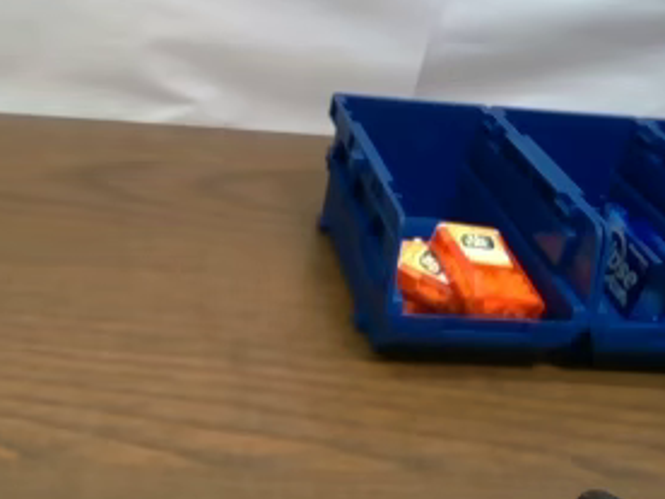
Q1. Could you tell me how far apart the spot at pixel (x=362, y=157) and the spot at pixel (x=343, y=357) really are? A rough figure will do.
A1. 10 centimetres

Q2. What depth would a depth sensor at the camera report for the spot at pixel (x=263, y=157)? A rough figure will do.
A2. 58 centimetres

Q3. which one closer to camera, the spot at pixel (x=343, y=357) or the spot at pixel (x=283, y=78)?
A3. The spot at pixel (x=343, y=357)

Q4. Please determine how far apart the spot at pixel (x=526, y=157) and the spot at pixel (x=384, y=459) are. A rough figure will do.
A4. 18 centimetres

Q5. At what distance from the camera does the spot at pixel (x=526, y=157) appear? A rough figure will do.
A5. 44 centimetres

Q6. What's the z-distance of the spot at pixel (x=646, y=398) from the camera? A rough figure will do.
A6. 42 centimetres

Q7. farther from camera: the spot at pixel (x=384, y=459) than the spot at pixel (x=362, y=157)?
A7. No

